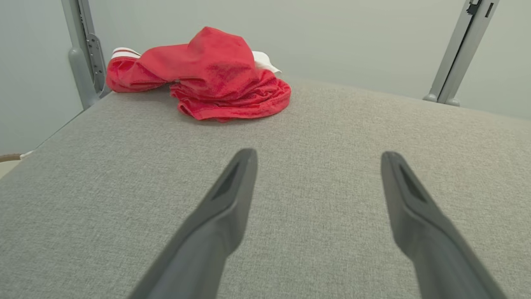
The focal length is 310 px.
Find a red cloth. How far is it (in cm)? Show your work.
Pixel: (225, 91)
Opposite edges: (188, 115), (215, 28)
Apparent span = √((215 − 188)² + (115 − 28)²) = 91 px
Actual span ≈ 10.3 cm
Distance from the camera = focal length × actual span / apparent span = 310 × 10.3 / 91 = 35.1 cm
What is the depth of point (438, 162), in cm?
36.7
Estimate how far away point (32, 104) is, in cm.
65.4
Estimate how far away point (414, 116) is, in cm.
45.8
